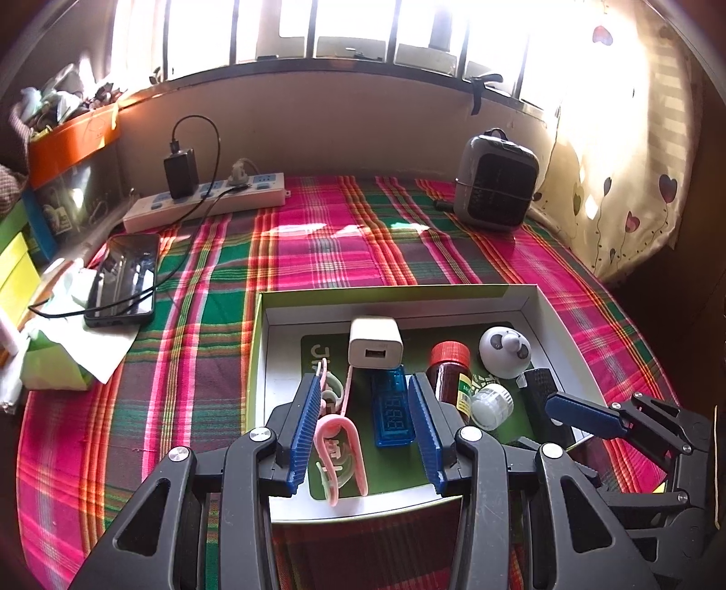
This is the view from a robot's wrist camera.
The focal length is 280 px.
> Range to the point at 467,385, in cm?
15.6 centimetres
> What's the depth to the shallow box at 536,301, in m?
0.227 metres
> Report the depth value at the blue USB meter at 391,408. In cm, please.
15.9 centimetres
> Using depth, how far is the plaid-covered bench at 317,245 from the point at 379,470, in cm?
22.8 centimetres
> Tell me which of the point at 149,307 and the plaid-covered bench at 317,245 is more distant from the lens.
The plaid-covered bench at 317,245
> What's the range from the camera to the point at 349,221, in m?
0.340 metres
